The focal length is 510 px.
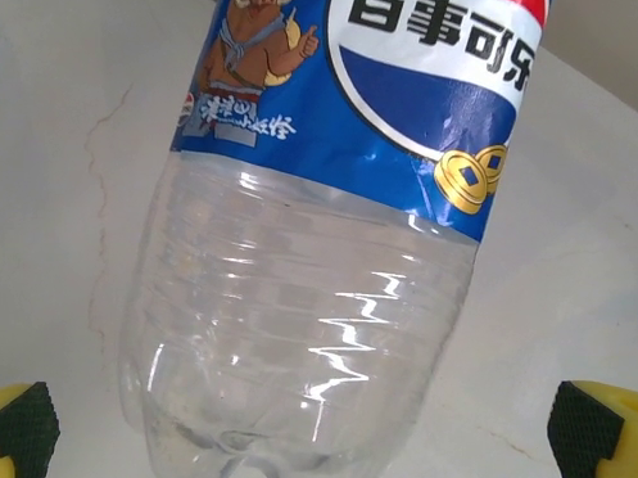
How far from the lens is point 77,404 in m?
0.257

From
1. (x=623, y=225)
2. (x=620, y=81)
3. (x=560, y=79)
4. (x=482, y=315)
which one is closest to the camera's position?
(x=482, y=315)

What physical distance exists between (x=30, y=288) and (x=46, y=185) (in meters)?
0.072

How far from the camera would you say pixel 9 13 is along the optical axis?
1.236ft

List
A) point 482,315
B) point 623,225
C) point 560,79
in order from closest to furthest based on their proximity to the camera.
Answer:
point 482,315, point 623,225, point 560,79

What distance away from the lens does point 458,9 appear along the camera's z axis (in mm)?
105

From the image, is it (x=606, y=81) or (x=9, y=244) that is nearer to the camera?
(x=9, y=244)

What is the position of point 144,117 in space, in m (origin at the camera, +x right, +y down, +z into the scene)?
(-0.129, -0.090, 0.363)

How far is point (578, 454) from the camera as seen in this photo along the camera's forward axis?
0.090 metres

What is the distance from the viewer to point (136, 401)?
26.6 centimetres

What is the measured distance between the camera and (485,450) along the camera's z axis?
1.019ft

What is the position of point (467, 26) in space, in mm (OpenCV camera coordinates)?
(31, -45, 106)

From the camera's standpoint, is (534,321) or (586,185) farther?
(586,185)

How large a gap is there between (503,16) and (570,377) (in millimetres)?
316

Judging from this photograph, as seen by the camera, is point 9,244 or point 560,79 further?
point 560,79

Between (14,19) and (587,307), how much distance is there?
1.626 feet

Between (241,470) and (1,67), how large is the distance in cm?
32.2

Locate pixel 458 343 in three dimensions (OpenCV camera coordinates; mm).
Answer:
(93, 69, 343)

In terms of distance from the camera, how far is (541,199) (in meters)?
0.442

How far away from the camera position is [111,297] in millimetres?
289

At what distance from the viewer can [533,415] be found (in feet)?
1.091

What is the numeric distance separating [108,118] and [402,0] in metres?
0.303

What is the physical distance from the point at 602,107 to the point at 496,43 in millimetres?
524
